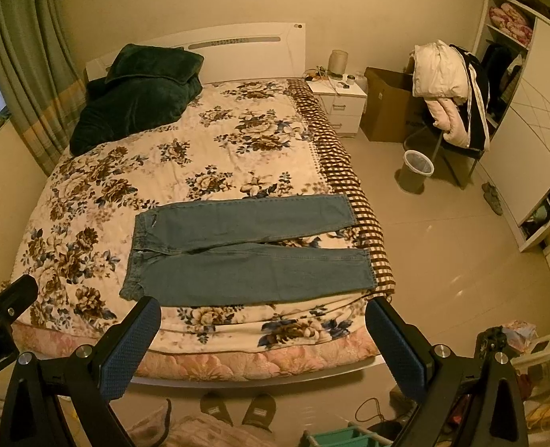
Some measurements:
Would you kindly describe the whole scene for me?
A large bed with a floral cover fills much of the room, with jeans spread flat on it and a dark green blanket or cushion near the headboard. To the right are a white nightstand, a cardboard box, a chair piled with clothes and a wardrobe. Dark robot arms reach in from the bottom of the view.
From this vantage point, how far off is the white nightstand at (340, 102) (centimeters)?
172
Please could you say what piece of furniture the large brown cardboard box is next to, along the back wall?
The white nightstand
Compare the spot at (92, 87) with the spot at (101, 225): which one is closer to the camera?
spot at (101, 225)
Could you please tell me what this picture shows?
A bedroom seen from above, with a pair of blue jeans laid out on a bed with a floral cover and dark robot arms at the lower edges.
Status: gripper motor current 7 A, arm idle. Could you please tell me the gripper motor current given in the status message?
7 A
